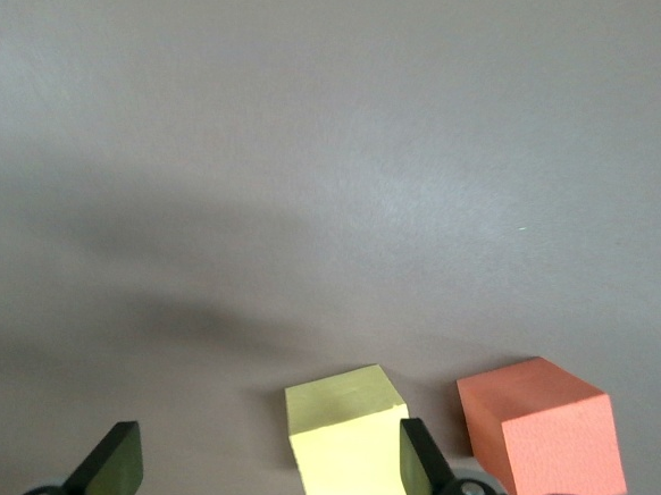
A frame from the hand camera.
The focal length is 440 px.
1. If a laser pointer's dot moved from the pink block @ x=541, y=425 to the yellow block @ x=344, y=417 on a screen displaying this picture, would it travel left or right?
left
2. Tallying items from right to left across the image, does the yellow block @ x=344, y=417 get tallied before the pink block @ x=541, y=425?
no
